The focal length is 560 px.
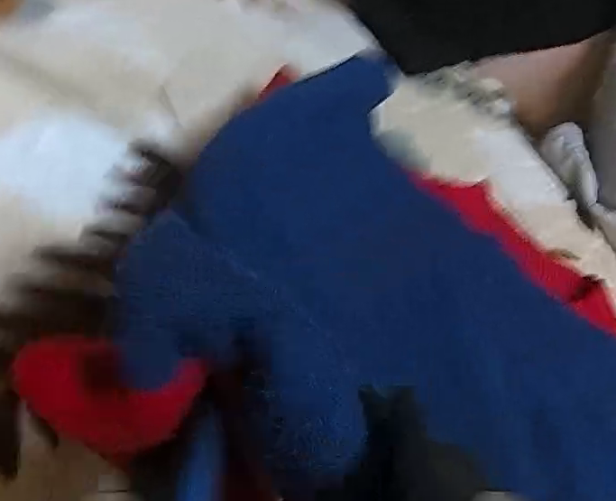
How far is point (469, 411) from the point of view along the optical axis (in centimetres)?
18.1

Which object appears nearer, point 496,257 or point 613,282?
point 496,257

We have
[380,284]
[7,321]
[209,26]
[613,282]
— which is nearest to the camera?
[7,321]

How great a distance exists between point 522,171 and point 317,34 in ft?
0.67

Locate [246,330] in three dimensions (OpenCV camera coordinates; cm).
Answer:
(-1.1, 1.5, 10.2)

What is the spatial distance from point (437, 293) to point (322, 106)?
0.09 meters

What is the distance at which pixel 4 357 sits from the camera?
129 millimetres

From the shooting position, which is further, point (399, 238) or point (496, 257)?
point (496, 257)

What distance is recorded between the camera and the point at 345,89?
23.9 centimetres

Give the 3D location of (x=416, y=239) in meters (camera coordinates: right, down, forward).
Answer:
(0.043, -0.004, 0.215)

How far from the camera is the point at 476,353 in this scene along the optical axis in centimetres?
19.9

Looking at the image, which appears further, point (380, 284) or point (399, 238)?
point (399, 238)

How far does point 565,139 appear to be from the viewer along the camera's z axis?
0.45 m

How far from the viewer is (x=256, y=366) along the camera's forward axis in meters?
0.10

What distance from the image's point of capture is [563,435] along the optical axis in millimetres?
208

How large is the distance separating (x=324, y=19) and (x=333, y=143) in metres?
0.21

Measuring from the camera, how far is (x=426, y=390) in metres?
0.17

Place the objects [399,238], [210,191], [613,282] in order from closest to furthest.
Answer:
[210,191] < [399,238] < [613,282]

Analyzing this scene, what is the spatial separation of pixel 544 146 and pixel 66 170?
0.43 m

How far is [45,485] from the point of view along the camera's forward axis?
0.12 meters

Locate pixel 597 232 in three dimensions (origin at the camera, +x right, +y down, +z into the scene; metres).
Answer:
(0.250, -0.016, 0.431)

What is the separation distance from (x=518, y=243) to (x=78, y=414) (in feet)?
0.95
